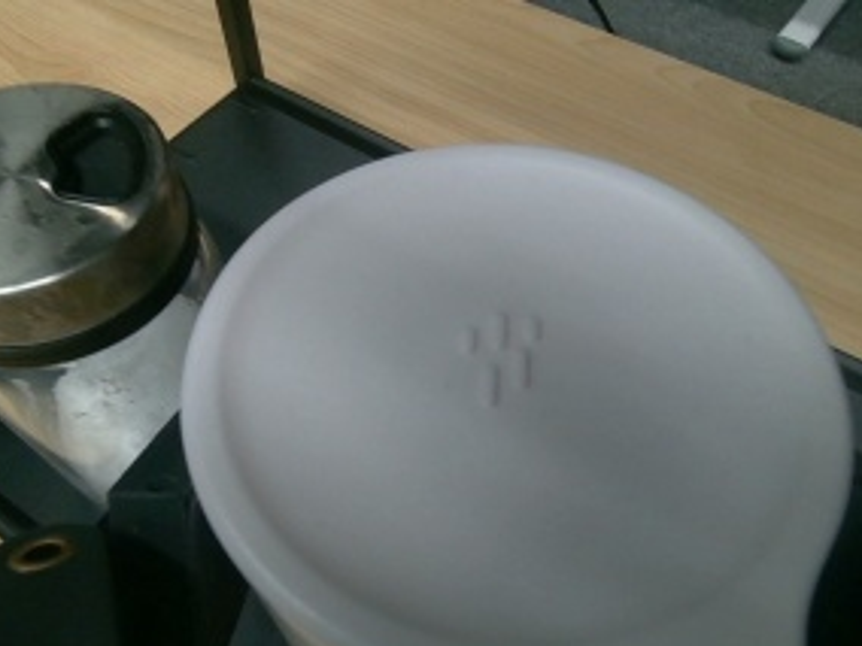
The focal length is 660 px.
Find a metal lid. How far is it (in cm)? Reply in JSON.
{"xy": [16, 216], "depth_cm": 11.0}
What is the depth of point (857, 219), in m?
0.281
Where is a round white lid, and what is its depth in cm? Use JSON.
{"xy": [514, 404], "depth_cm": 5.5}
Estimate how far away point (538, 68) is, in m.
0.331
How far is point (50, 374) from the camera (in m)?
0.121
